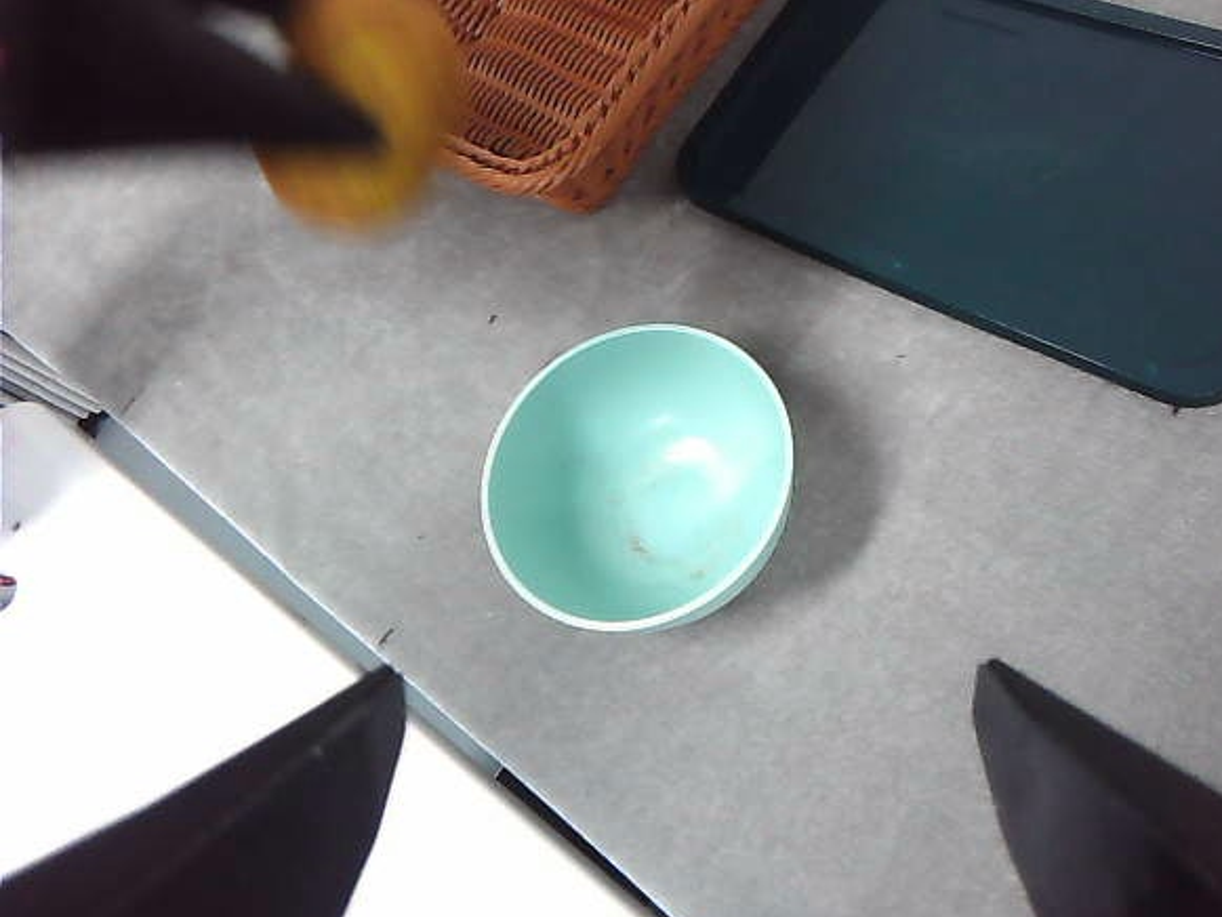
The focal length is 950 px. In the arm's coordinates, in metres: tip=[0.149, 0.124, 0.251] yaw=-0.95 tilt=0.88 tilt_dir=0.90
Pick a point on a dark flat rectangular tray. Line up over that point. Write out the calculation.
Dark flat rectangular tray: pixel (1031, 165)
Spot straight below the gripper: (910, 850)
Offset right in the picture ≈ 0.079 m
Offset up in the picture ≈ 0.267 m
Picture right, in the arm's axes = (cos(yaw), sin(yaw)) = (cos(-0.95), sin(-0.95)) = (0.582, -0.813)
Picture up, in the arm's axes = (-sin(yaw), cos(yaw)) = (0.813, 0.582)
Move = offset right × picture right + offset up × picture up = 0.079 × (0.582, -0.813) + 0.267 × (0.813, 0.582) = (0.263, 0.091) m
Target = tip + move = (0.149, 0.124) + (0.263, 0.091) = (0.412, 0.215) m
Length of the move = √(0.263² + 0.091²) = 0.278 m
Already lined up (within 0.02 m)? 0.278 ≥ 0.02, so no
